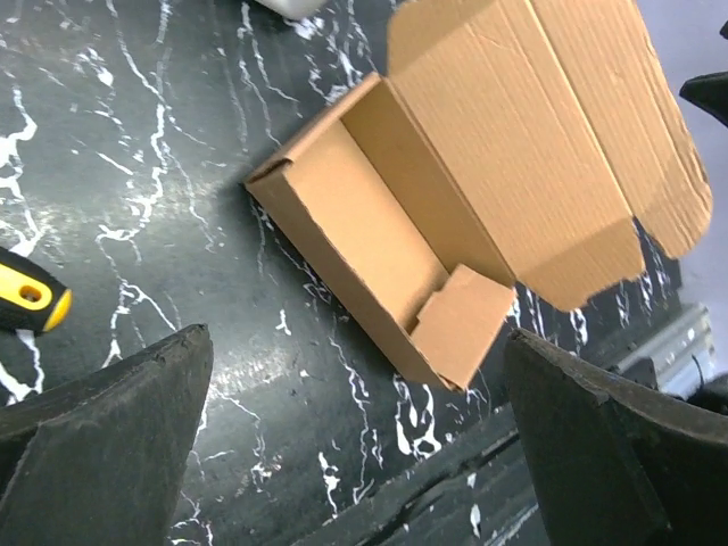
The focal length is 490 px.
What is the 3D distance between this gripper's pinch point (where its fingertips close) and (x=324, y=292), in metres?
0.174

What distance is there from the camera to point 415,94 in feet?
0.997

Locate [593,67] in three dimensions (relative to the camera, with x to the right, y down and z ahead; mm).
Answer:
(141, -126, 301)

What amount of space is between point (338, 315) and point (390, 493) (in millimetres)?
135

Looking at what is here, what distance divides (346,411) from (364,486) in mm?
54

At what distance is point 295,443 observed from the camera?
0.302 m

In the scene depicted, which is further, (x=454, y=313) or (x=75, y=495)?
(x=454, y=313)

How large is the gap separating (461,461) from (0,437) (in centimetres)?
37.4

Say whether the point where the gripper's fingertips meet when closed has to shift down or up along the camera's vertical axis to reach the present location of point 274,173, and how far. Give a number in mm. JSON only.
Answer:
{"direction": "up", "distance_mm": 71}

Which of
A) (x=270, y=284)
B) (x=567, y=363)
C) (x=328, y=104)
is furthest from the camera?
(x=328, y=104)

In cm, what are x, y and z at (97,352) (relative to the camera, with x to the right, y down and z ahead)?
(-13.1, 3.9, 24.0)

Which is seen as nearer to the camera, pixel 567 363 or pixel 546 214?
pixel 567 363

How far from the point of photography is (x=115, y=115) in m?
0.252

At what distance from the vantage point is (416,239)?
37.2 cm

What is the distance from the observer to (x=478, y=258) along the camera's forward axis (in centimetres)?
36.5

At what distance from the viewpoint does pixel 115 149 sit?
0.824 feet

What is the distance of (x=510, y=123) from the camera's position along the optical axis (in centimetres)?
31.4

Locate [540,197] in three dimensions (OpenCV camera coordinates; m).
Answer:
(0.121, -0.051, 0.335)

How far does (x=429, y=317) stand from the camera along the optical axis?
34.8 centimetres

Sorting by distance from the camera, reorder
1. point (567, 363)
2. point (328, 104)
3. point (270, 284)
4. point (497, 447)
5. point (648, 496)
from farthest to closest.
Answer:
point (497, 447)
point (328, 104)
point (270, 284)
point (567, 363)
point (648, 496)

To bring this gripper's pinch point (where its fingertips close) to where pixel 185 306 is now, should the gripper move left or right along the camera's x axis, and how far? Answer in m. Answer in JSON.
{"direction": "left", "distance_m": 0.095}

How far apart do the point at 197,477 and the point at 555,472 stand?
0.215 metres

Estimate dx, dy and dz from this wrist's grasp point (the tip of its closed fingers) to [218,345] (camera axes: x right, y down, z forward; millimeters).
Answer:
(-80, 22, 128)

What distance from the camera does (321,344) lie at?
0.317 meters

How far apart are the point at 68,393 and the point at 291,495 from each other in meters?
0.236
